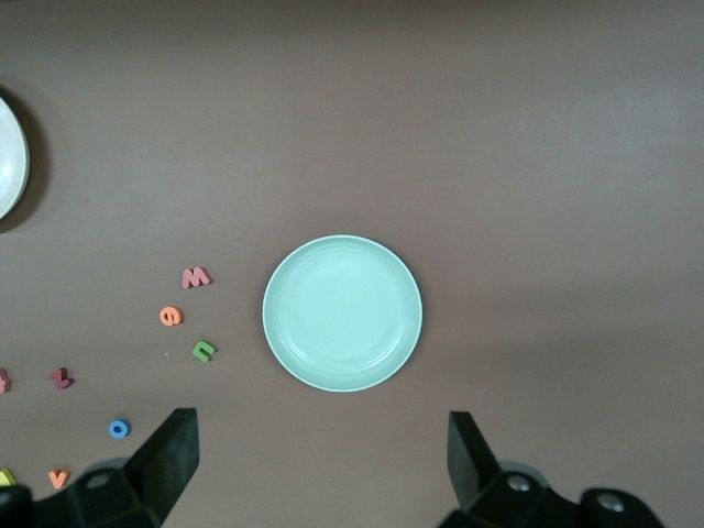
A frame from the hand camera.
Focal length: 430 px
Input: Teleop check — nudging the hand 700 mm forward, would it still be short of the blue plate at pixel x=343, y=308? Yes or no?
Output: No.
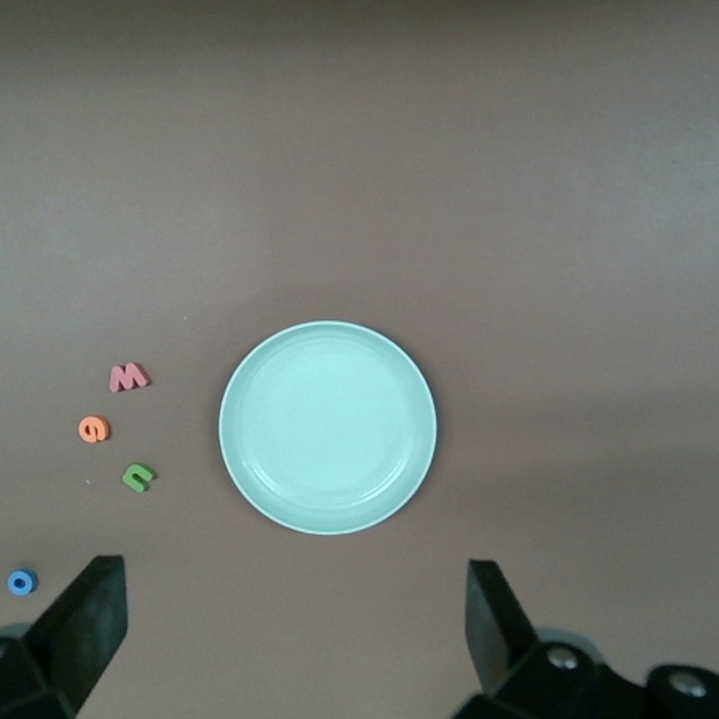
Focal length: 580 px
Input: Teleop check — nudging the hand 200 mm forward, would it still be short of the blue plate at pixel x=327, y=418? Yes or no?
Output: Yes.
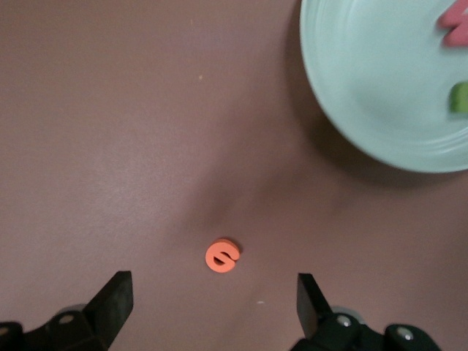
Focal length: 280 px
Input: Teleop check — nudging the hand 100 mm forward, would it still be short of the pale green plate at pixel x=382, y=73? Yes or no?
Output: No.
